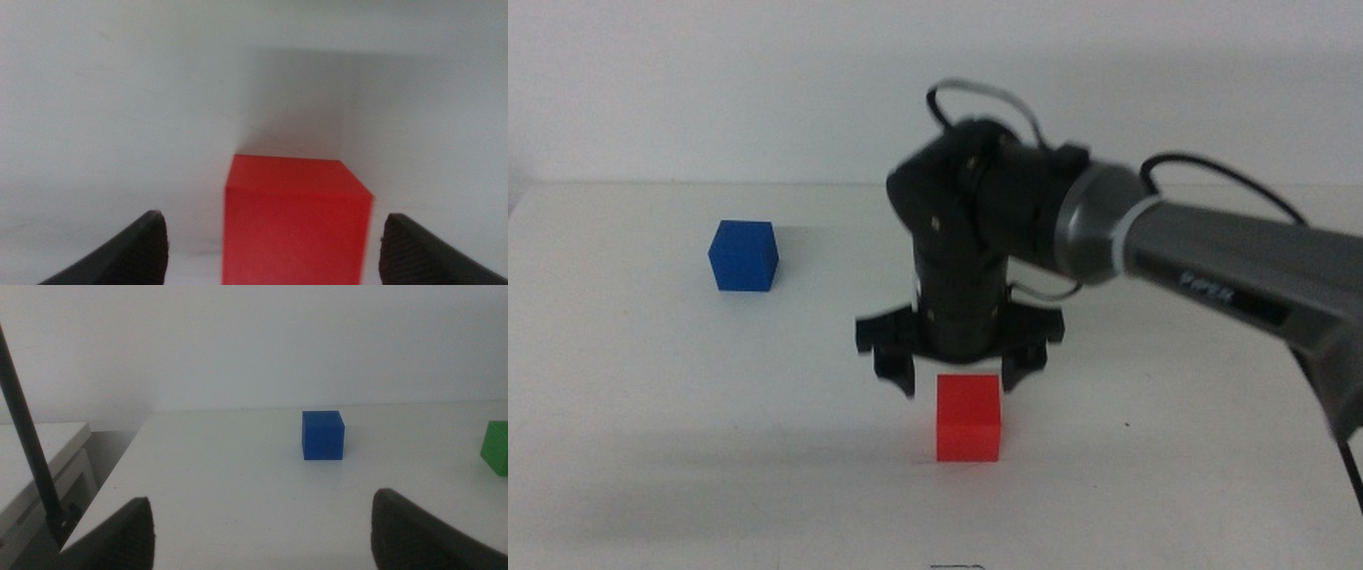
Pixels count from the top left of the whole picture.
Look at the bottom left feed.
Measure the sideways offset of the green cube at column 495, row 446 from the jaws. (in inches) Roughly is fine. 11 in right, more or less.
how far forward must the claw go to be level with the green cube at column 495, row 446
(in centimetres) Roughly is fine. Roughly 29 cm ahead of the tips.
